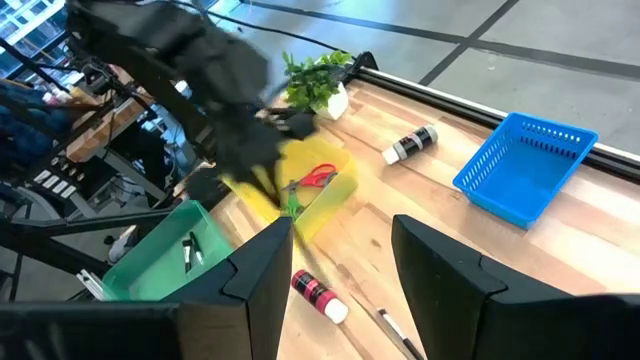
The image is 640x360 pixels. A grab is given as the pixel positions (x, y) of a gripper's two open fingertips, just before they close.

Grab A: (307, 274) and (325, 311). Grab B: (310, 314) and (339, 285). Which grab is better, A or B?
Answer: B

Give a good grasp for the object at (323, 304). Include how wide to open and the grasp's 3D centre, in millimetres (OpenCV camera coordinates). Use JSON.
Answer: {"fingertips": [[310, 313], [332, 283]], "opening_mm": 54, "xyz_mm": [6, 184, 497]}

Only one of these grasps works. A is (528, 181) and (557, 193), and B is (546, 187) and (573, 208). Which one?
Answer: B

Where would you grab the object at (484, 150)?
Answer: [[448, 180], [494, 173]]

